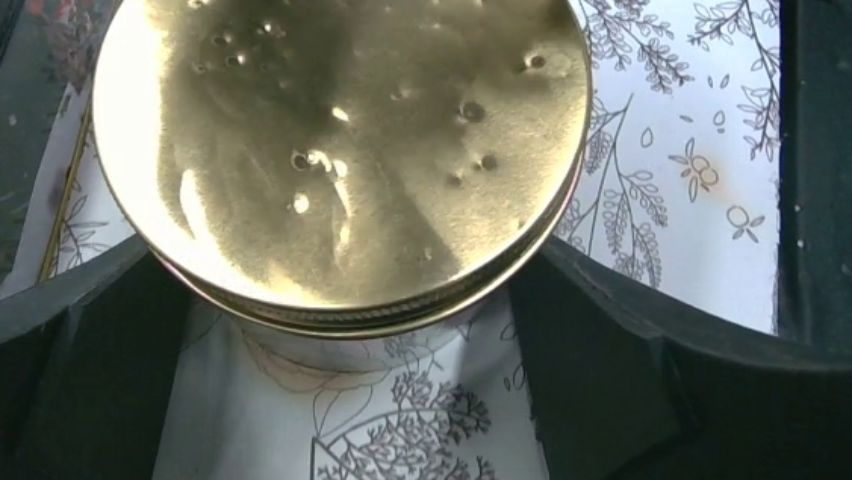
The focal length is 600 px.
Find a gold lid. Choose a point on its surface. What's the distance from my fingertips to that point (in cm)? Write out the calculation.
Where the fingertips would meet: at (350, 230), depth ≈ 14.9 cm
Gold lid: at (342, 96), depth ≈ 9.4 cm
Ahead = object depth - fingertip depth = 9.4 - 14.9 = -5.5 cm
Right of the fingertips ≈ -0.1 cm
Down from the fingertips ≈ -2.8 cm
Distance = sqrt(ahead^2 + right^2 + down^2) = sqrt((-5.5)^2 + (-0.1)^2 + (-2.8)^2) = 6.2 cm
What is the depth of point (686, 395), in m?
0.07
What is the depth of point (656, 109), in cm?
17.2
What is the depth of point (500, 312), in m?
0.14
